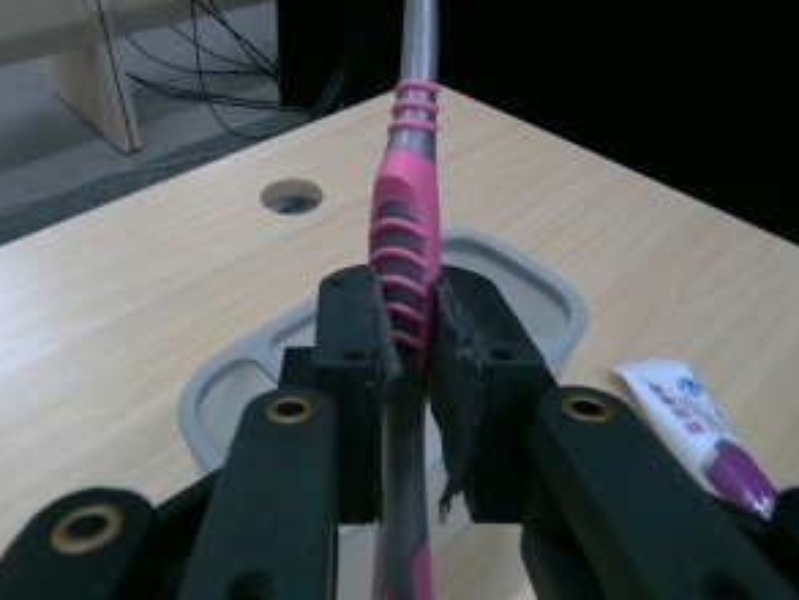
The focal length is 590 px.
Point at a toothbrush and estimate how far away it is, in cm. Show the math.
Position in the image: (404, 203)
Edges: (377, 272), (437, 272)
Size in the image = 437 - 377 = 60 px
Physical size ≈ 1.1 cm
Depth = focal length × physical size / size in the image = 590 × 1.1 / 60 = 10.8 cm
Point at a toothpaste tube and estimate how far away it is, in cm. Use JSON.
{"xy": [685, 418], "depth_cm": 30.5}
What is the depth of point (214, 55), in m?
1.98
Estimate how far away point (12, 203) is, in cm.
148.3
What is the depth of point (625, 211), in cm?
48.5
